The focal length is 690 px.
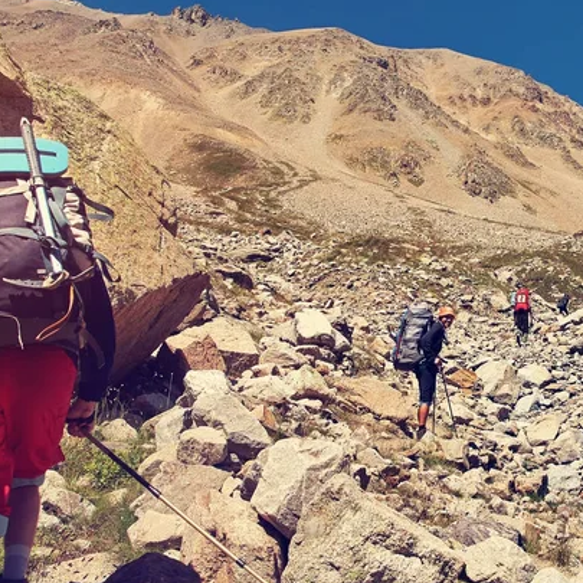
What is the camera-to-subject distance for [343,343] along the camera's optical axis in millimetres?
12606

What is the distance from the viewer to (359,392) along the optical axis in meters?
10.4

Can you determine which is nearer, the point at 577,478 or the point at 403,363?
the point at 577,478

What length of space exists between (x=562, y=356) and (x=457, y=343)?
3.04m

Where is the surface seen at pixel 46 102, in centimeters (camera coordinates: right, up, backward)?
(-310, 239, -861)

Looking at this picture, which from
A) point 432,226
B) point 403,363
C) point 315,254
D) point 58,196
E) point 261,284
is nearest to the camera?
point 58,196

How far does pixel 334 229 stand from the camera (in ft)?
132

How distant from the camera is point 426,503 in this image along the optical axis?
6928 millimetres

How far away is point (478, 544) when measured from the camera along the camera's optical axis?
5.48 meters

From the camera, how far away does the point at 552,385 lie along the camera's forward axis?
14.0 m

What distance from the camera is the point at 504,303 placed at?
23.5 m

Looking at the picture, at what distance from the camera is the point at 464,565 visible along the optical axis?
4.92m

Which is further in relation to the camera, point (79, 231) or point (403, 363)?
point (403, 363)

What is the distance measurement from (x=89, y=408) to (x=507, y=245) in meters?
34.1

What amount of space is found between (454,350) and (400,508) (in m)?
11.5

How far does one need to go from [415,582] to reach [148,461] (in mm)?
2780

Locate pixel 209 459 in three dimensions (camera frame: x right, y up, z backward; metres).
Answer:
(-0.72, -1.48, -6.08)

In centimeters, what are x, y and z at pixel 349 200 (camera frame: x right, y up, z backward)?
(534, 846, -6441)

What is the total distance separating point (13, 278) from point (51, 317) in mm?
251

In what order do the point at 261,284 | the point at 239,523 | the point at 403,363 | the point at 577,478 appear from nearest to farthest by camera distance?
the point at 239,523 → the point at 577,478 → the point at 403,363 → the point at 261,284

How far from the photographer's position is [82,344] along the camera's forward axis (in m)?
3.46

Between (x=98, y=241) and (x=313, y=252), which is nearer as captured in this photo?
(x=98, y=241)

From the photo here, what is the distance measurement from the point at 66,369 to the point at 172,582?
1.45m
